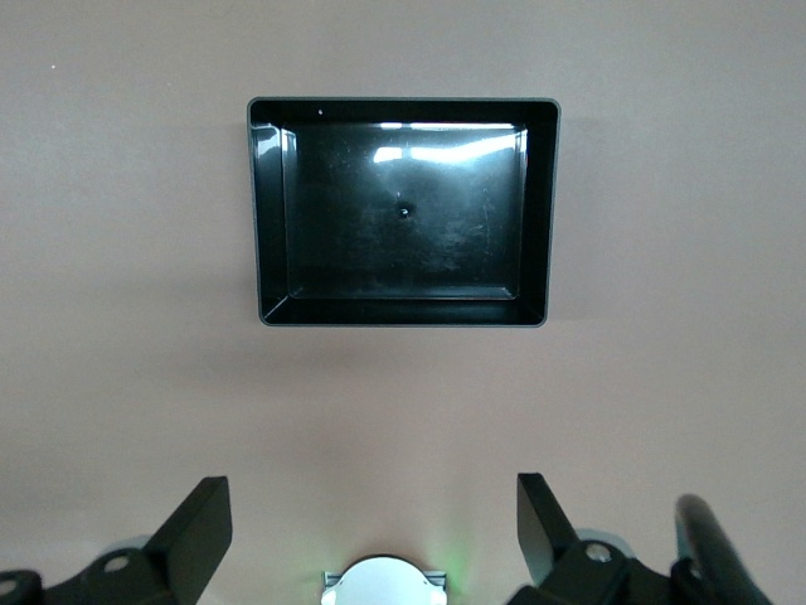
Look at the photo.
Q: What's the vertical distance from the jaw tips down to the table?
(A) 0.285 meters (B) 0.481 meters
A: (B) 0.481 meters
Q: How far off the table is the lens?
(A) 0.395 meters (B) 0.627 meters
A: (B) 0.627 meters
